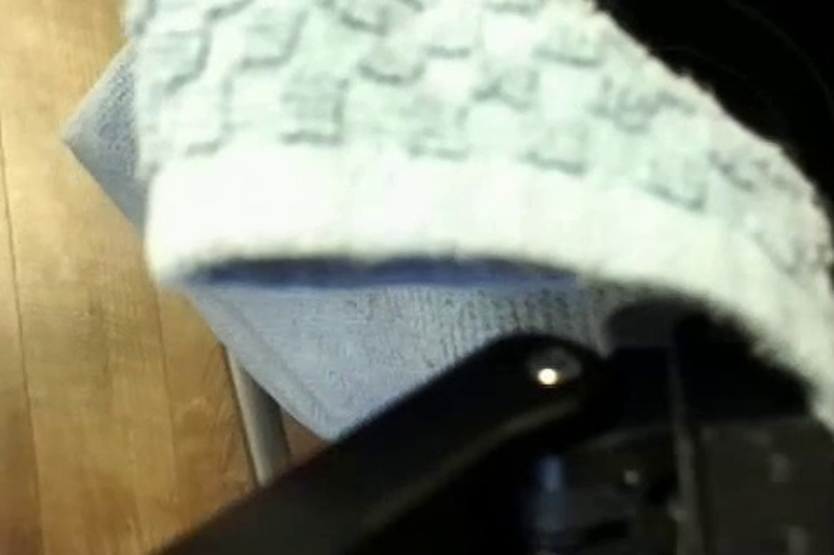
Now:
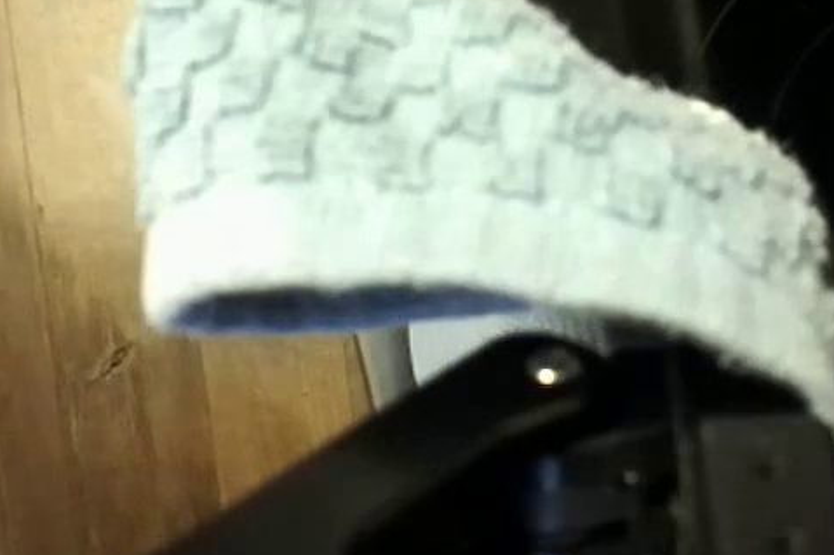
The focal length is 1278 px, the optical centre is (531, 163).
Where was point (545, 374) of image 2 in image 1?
on the gripper
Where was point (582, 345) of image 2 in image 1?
on the gripper
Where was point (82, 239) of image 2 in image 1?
out of view
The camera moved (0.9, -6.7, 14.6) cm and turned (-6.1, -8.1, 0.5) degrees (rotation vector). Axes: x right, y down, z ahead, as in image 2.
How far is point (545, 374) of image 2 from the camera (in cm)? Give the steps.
Same point in image 1: it moves with the camera, so can't triangulate
Depth ≈ 12.0 cm
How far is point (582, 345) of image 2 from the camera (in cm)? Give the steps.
Same point in image 1: it moves with the camera, so can't triangulate
Depth ≈ 12.7 cm
